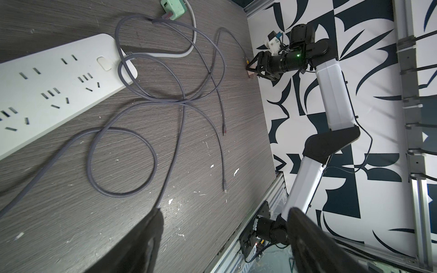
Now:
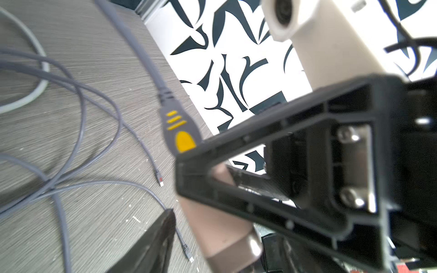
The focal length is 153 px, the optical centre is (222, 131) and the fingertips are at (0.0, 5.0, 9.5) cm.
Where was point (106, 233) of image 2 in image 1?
[194, 141]
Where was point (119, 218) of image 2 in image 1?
[200, 138]
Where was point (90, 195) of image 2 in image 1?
[193, 117]
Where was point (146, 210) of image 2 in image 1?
[213, 144]
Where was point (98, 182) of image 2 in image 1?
[198, 112]
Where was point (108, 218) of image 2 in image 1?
[196, 134]
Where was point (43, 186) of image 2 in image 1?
[183, 100]
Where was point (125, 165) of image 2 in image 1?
[210, 111]
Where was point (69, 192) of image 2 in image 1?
[188, 110]
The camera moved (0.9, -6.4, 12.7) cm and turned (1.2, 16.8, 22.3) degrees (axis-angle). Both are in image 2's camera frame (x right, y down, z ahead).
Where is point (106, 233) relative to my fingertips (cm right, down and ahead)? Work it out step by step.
In image 1: (194, 141)
Lens distortion: small, but non-square pixels can throw off triangulation
Estimated depth ≈ 22.6 cm
Right of the camera ≈ -17.2 cm
Down from the camera ≈ 14.1 cm
From the fingertips = (right, down, depth) − fingertips = (-17.2, 14.1, 22.6) − (0.0, 5.0, 9.5) = (-17.2, 9.1, 13.1) cm
Between the fingers? no
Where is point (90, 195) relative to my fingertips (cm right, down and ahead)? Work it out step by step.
In image 1: (193, 117)
Lens distortion: small, but non-square pixels can throw off triangulation
Estimated depth ≈ 22.7 cm
Right of the camera ≈ -19.7 cm
Down from the camera ≈ 8.9 cm
From the fingertips = (right, down, depth) − fingertips = (-19.7, 8.9, 22.7) − (0.0, 5.0, 9.5) = (-19.7, 3.9, 13.2) cm
Between the fingers? no
